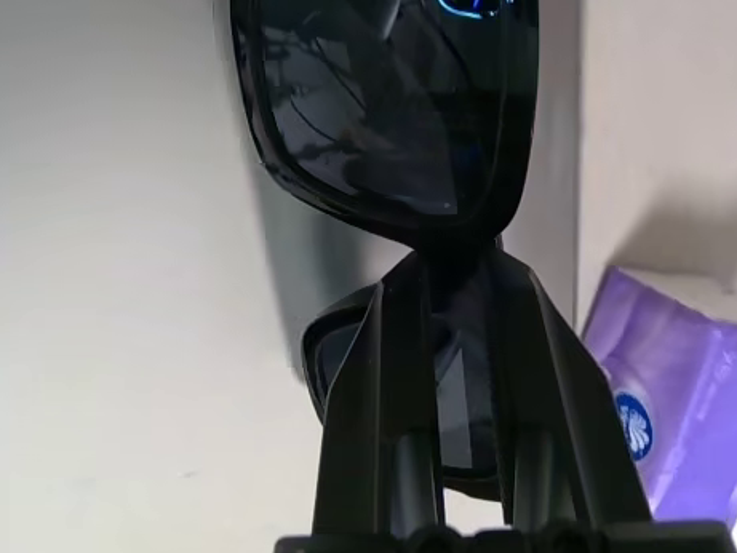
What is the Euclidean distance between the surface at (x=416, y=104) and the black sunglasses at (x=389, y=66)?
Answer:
Approximately 0.008 metres.
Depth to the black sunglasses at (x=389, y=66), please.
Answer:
0.112 metres from the camera.
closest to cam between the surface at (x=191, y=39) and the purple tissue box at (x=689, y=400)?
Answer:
The surface at (x=191, y=39) is closer to the camera.
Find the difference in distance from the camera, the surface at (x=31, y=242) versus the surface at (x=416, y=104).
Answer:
Depth difference is 0.054 metres.
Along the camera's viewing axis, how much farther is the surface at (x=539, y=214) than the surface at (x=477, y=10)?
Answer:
0.126 metres.
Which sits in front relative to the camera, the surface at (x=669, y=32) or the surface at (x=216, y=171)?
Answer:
The nearer one is the surface at (x=216, y=171).
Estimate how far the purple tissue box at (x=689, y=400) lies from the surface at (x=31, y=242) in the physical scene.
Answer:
It's about 0.232 metres.
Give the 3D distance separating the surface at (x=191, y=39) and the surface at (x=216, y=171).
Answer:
Around 0.036 metres.
